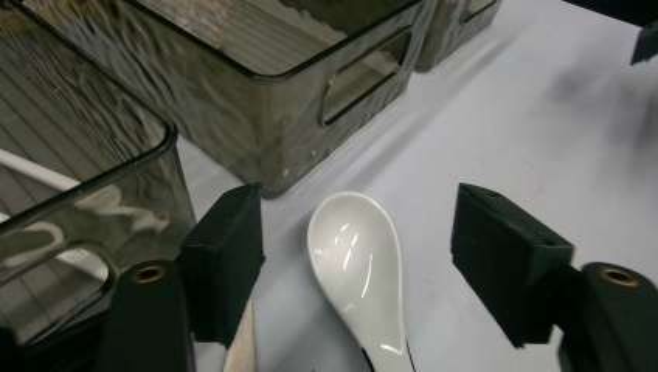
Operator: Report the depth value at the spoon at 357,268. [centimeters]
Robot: 16.1 cm.
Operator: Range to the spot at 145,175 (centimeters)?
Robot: 9.9 cm.
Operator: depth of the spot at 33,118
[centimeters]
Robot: 19.7 cm.
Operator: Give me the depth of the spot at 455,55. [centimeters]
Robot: 29.9 cm.
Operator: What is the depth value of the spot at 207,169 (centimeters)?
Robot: 19.0 cm.
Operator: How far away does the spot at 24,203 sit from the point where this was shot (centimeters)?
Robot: 16.2 cm.
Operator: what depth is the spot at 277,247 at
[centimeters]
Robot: 16.6 cm.
